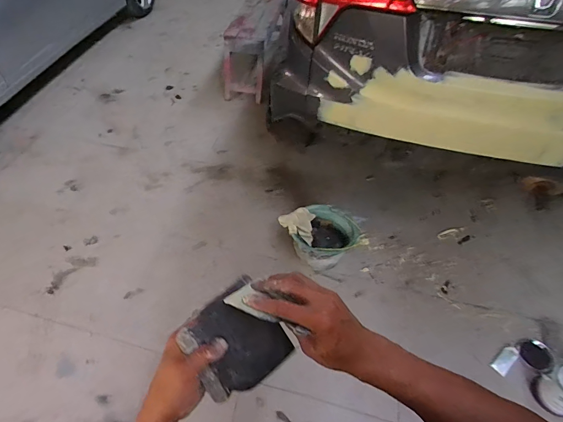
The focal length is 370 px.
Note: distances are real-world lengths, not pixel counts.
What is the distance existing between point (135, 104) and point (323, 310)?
255.2cm

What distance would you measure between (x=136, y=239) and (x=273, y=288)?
1.51m

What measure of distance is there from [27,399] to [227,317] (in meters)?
1.35

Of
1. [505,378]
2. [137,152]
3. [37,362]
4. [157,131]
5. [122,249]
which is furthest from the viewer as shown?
[157,131]

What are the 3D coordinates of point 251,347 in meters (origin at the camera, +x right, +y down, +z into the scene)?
(-0.037, 0.160, 0.431)

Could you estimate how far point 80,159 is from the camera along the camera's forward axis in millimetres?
2148

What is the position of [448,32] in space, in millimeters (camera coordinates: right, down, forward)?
(518, -561, 1235)

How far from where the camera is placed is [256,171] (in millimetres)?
2018

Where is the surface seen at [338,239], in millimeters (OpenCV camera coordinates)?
(268, 141, 1838)

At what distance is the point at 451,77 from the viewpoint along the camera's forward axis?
1.31 meters

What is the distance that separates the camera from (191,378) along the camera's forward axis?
381 millimetres

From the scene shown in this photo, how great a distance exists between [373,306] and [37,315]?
1441 millimetres

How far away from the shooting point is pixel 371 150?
5.978 ft

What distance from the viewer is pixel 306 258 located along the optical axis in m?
1.72

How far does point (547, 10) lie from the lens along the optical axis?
3.612 feet

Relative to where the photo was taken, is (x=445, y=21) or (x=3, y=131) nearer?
(x=445, y=21)

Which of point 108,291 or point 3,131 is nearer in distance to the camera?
point 108,291

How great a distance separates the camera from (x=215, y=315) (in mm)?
415

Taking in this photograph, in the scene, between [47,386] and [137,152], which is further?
[137,152]

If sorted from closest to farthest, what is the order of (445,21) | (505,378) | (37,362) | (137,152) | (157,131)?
1. (445,21)
2. (37,362)
3. (505,378)
4. (137,152)
5. (157,131)

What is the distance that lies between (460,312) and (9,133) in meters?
2.72

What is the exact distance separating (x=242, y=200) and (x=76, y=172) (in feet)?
3.33

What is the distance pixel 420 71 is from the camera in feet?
4.26
